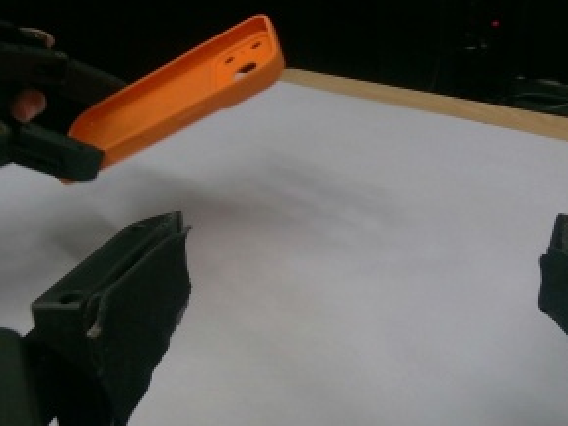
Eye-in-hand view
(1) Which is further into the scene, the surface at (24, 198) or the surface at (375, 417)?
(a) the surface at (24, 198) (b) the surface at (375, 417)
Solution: (a) the surface at (24, 198)
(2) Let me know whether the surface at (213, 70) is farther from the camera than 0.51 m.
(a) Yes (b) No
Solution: (b) No
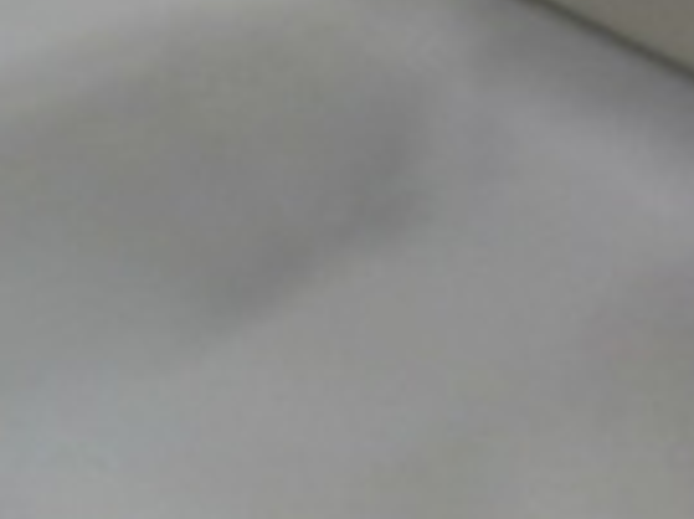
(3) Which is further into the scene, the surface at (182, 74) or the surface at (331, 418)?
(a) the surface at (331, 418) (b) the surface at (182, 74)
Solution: (b) the surface at (182, 74)
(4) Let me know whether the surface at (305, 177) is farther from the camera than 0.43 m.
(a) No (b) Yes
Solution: (a) No
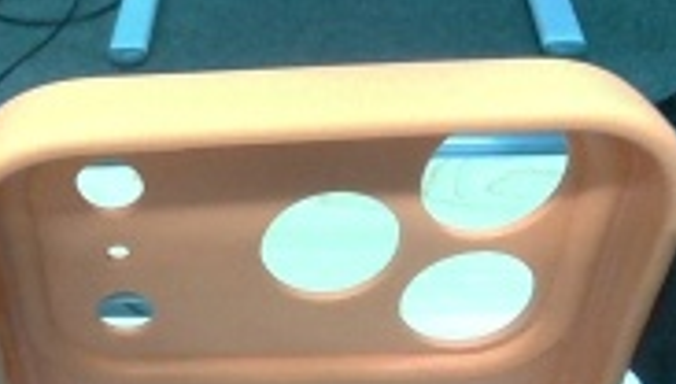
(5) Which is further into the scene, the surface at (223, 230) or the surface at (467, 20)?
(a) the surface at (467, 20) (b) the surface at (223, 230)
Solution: (a) the surface at (467, 20)
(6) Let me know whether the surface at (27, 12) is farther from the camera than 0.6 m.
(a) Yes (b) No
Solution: (a) Yes
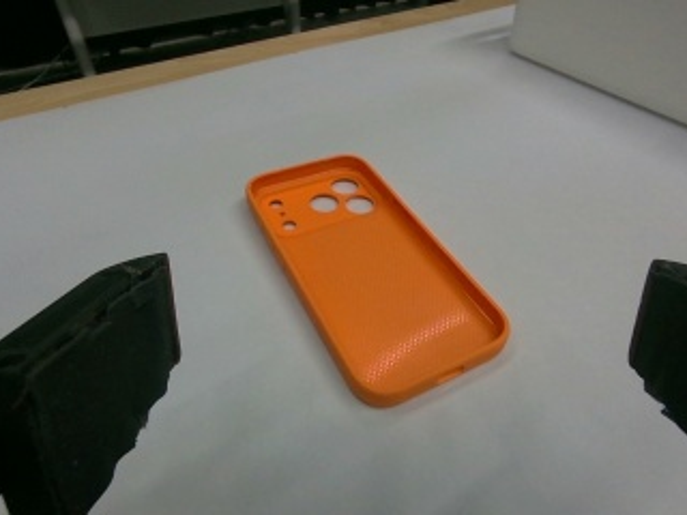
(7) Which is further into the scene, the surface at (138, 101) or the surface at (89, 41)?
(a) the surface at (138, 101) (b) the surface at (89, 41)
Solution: (b) the surface at (89, 41)
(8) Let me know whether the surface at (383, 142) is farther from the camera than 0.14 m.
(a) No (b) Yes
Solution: (b) Yes
